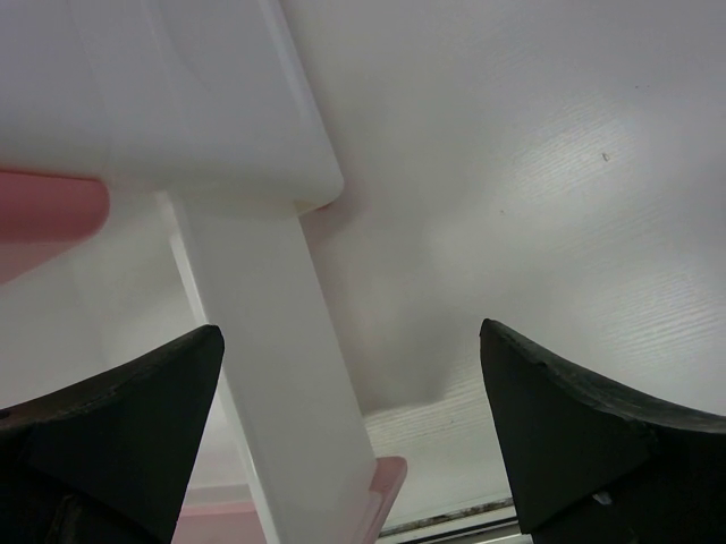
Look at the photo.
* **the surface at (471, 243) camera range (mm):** 402
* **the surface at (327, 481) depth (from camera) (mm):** 276
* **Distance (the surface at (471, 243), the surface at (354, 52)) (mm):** 208
